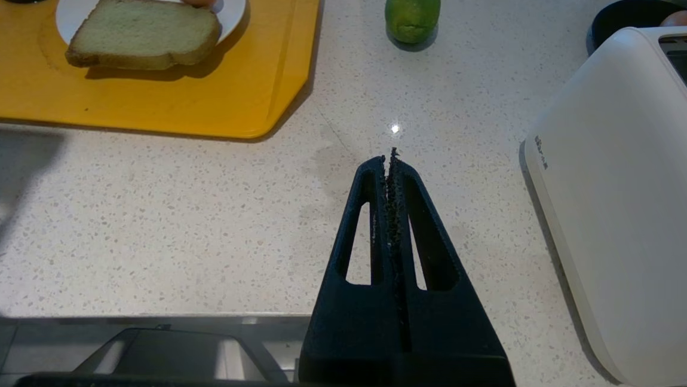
which one closer to camera, point (278, 234) or point (348, 3)? Point (278, 234)
how far point (658, 134) from point (516, 119) Approximately 0.193 m
Between point (151, 298) and point (272, 162), what's closest to the camera? Point (151, 298)
Compare the depth of point (60, 63) and point (658, 134). Which is farther? Point (60, 63)
point (516, 119) further than 0.7 m from cam
(Y/N) N
